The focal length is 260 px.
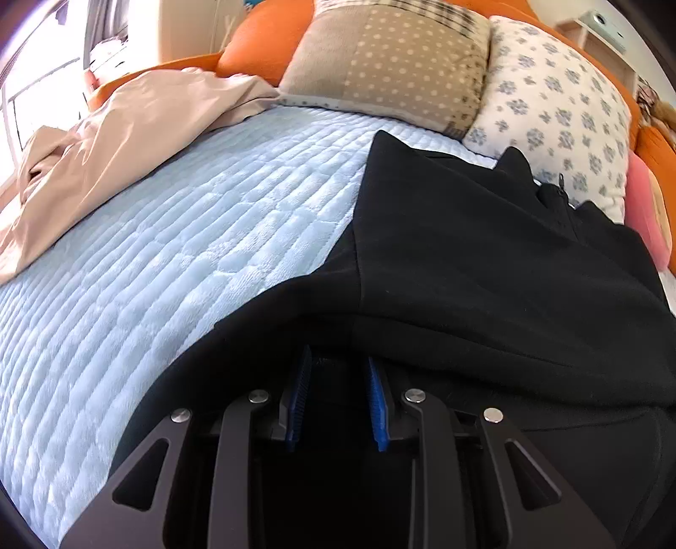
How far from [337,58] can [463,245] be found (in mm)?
408

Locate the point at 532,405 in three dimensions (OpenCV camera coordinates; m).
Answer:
(0.093, 0.059, 0.086)

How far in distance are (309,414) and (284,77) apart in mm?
542

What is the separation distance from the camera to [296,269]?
147mm

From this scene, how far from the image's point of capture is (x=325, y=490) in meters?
0.077

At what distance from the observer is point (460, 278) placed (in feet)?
0.426

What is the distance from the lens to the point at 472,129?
0.360m

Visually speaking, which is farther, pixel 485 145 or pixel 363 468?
pixel 485 145

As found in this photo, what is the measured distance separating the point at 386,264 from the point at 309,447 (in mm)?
88

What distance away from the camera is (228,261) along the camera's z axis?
0.481 ft

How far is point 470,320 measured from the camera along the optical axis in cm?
10.0

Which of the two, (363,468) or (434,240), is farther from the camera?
(434,240)

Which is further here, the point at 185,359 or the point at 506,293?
the point at 506,293

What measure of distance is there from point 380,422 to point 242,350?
5.1cm

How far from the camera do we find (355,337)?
0.100 metres

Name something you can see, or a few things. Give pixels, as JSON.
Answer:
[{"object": "beige cloth", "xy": [126, 139]}]

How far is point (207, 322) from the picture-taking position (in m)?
0.121

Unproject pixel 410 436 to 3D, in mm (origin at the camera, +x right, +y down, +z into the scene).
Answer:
(20, 44, 62)
